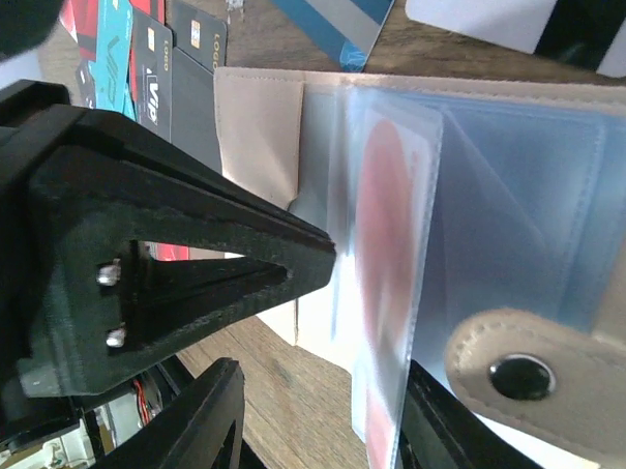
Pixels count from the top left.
(1) How much farther forward along the tool axis is the holder at (255,133) than the fingertips in cm? Return JSON.
Solution: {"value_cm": 8.1}
(2) Based on the wrist camera, what up or down move of the end effector aligns it with the holder at (255,133) in cm? Return JSON. Count down as positive.
Solution: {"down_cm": -4.2}
(3) Which direction and how far sideways to align the fingertips with the holder at (255,133) in cm? Return JSON. Positive means right.
Solution: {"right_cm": -2.3}
(4) Is the card at (394,225) at a distance of less than 3 centimeters from the tips of the gripper fingers? Return JSON.
Solution: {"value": false}
